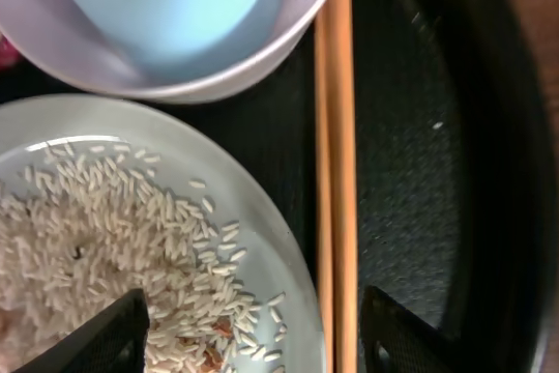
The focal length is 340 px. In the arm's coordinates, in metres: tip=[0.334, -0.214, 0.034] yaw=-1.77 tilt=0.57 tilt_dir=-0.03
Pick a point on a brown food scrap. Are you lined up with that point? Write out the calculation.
Brown food scrap: at (222, 327)
Going straight down, the gripper lands at: (264, 283)
Gap right in the image ≈ -0.016 m
Gap up in the image ≈ -0.017 m
Image right, in the arm's axes = (cos(yaw), sin(yaw)) = (cos(-1.77), sin(-1.77)) = (-0.198, -0.980)
Image up, in the arm's axes = (-sin(yaw), cos(yaw)) = (0.980, -0.198)
Move = gap right · image right + gap up · image up = -0.016 · (-0.198, -0.980) + (-0.017) · (0.980, -0.198) = (-0.013, 0.019) m
Goal = tip + move = (0.334, -0.214) + (-0.013, 0.019) = (0.321, -0.195) m
Length of the move = √((-0.013)² + 0.019²) = 0.023 m
Lined up (within 0.02 m)? 0.023 ≥ 0.02, so no
